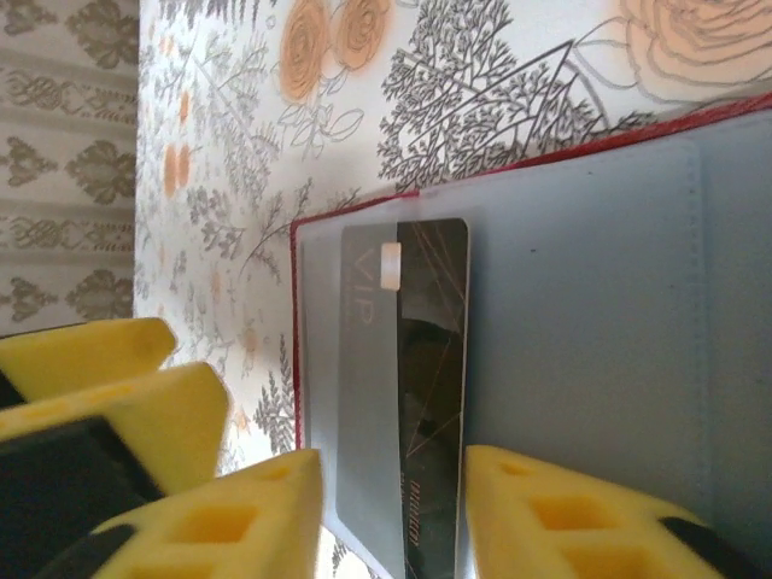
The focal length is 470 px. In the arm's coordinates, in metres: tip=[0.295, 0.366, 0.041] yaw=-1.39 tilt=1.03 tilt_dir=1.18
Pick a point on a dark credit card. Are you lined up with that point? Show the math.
Dark credit card: pixel (428, 398)
Where the gripper would land if lowered vertically: (450, 454)
Error right in the picture ≈ -0.006 m
Error up in the picture ≈ 0.011 m
Picture right, in the arm's axes = (cos(yaw), sin(yaw)) = (cos(-1.39), sin(-1.39)) = (0.180, -0.984)
Picture up, in the arm's axes = (-sin(yaw), cos(yaw)) = (0.984, 0.180)
Move = error right × picture right + error up × picture up = -0.006 × (0.180, -0.984) + 0.011 × (0.984, 0.180) = (0.010, 0.008) m
Target = tip + move = (0.295, 0.366) + (0.010, 0.008) = (0.305, 0.374) m
Distance to move = √(0.010² + 0.008²) = 0.013 m
Lined up (within 0.02 m)? 0.013 < 0.02, so yes
